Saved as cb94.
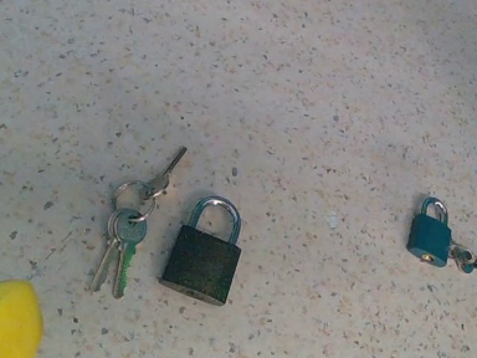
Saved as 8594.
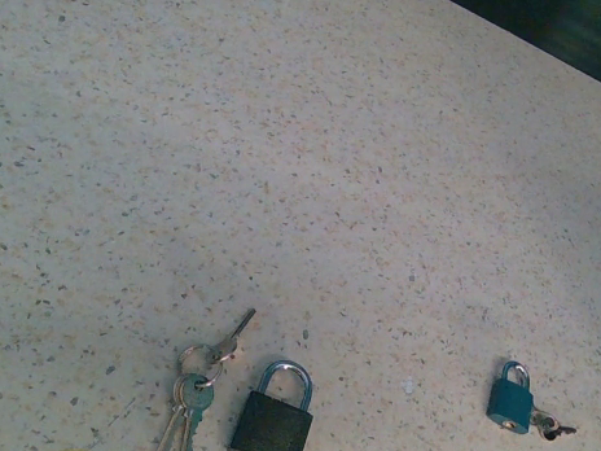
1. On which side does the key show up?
left
